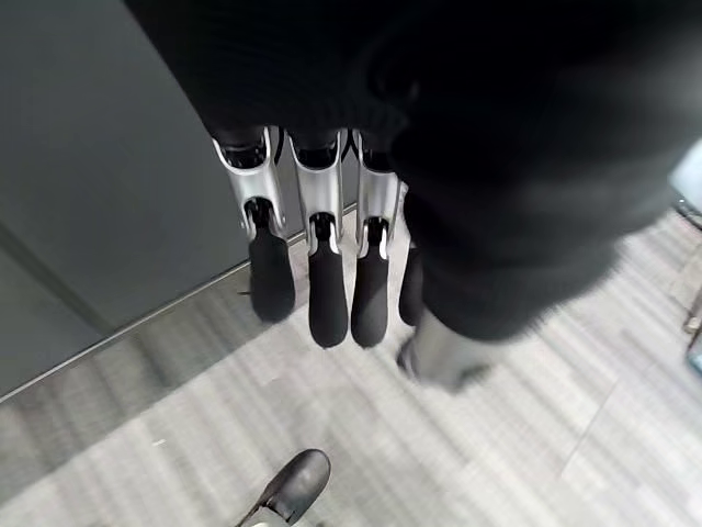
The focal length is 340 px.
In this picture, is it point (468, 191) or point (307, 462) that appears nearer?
point (468, 191)

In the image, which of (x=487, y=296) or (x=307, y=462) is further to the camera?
(x=307, y=462)

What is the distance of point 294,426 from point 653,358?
85.4cm

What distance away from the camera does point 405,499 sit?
1.943ft

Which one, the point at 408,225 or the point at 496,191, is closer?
the point at 496,191

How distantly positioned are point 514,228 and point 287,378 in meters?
0.644

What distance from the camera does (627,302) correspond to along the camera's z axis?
0.904m

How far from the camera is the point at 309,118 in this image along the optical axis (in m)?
0.070

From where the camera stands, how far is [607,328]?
2.791ft

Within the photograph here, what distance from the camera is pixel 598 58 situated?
4.5 cm

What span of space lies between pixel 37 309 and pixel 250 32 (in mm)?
648

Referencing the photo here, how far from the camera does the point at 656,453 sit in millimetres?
714

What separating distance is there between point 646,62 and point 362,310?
0.371ft

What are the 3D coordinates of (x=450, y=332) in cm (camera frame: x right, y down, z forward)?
(2.6, 1.4, 9.6)

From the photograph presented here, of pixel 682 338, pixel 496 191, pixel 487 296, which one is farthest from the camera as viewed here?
pixel 682 338

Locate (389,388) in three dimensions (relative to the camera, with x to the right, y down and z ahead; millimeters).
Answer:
(61, 205, 678)

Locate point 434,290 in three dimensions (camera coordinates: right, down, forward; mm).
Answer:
(20, 2, 91)

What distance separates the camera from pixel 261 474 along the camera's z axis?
1.907ft

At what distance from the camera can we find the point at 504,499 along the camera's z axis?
0.619 meters

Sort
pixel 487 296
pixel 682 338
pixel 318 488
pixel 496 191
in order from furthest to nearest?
pixel 682 338 > pixel 318 488 > pixel 487 296 > pixel 496 191

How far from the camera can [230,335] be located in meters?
0.682

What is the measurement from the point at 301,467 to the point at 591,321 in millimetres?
759

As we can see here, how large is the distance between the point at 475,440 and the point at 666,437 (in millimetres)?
444
